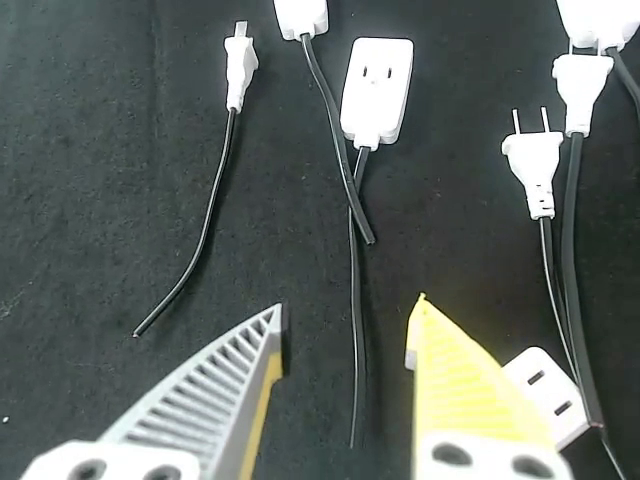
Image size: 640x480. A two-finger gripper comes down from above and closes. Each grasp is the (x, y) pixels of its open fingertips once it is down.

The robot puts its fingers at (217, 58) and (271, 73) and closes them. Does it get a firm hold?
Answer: Yes

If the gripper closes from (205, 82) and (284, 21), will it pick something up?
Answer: No

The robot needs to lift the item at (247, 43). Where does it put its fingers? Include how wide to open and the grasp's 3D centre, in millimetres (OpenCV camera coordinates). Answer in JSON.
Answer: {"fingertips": [[209, 91], [264, 95]], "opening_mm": 32, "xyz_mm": [-40, -77, 250]}

